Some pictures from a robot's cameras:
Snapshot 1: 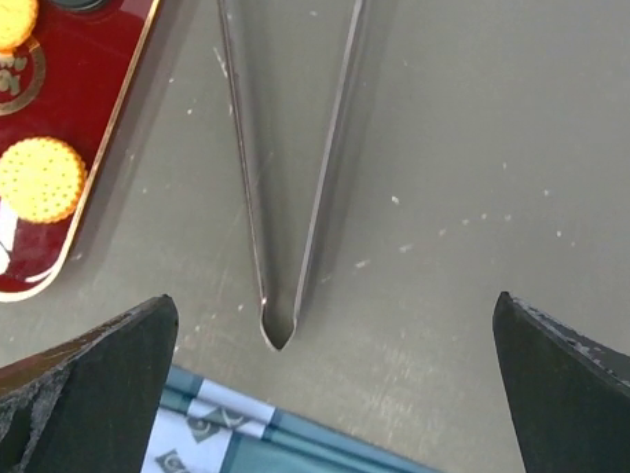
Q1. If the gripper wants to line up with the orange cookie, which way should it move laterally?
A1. left

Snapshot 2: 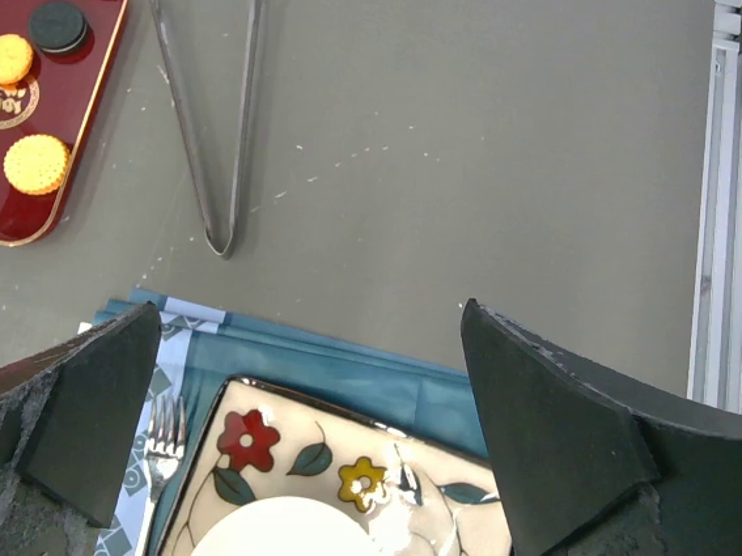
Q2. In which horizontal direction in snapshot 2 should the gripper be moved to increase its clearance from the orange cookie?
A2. right

